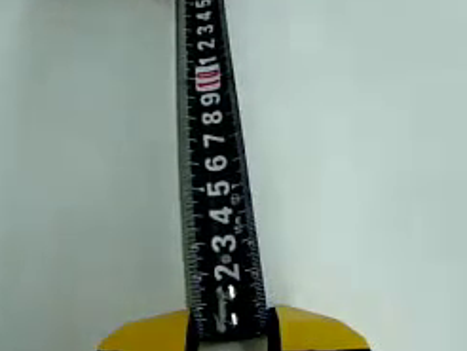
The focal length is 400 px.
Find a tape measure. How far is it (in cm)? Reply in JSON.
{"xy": [226, 300], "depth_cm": 11.5}
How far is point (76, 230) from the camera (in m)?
0.144
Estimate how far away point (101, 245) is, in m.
0.141
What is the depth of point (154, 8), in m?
0.211
